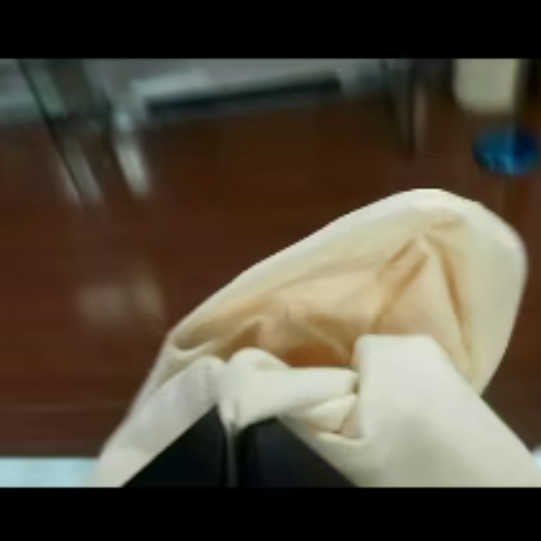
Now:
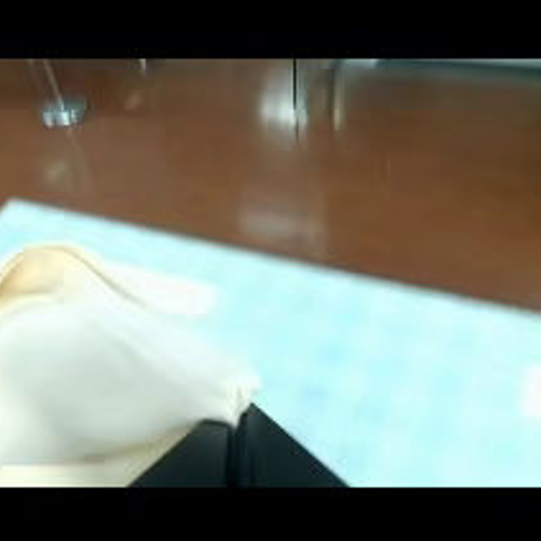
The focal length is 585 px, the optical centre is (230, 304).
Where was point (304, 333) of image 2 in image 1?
out of view
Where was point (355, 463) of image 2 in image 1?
out of view
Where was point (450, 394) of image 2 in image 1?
out of view
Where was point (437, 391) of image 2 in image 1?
out of view
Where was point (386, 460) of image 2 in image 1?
out of view
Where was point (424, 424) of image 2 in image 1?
out of view
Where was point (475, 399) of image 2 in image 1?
out of view
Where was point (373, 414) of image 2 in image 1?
out of view
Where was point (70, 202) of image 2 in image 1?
out of view
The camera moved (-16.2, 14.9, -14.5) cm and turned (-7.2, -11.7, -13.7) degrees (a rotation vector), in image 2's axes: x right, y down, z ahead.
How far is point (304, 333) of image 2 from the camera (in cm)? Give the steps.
Same point in image 1: out of view, so can't triangulate
Depth by eye ≈ 83.7 cm
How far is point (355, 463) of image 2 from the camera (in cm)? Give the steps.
Same point in image 1: out of view, so can't triangulate
Depth by eye ≈ 69.9 cm
